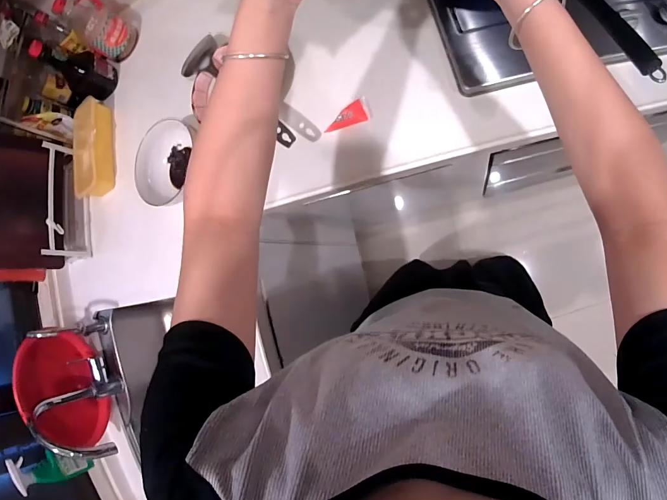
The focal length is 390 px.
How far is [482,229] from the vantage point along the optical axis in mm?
1309

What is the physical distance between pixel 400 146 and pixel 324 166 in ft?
0.41

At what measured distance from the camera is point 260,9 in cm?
28.9

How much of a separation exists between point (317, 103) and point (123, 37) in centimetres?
56.4

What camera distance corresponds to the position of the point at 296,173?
61.4 cm

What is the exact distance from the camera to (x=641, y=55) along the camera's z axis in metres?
0.27

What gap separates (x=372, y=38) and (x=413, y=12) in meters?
0.08

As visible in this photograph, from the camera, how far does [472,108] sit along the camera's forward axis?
51.8 centimetres

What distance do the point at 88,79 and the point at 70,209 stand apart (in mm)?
328

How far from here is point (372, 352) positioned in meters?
0.27

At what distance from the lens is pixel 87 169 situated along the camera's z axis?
723 millimetres

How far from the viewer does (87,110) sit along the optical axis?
2.401 ft

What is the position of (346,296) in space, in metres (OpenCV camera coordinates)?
(0.045, 0.166, 1.386)

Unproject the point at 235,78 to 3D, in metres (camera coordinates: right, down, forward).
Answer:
(-0.090, -0.142, 0.305)

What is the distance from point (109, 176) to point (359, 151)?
0.60 meters

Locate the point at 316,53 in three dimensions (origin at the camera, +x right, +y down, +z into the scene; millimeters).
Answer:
(-41, -330, 605)

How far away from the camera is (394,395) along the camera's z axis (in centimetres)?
24.0

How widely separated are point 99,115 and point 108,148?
0.08m
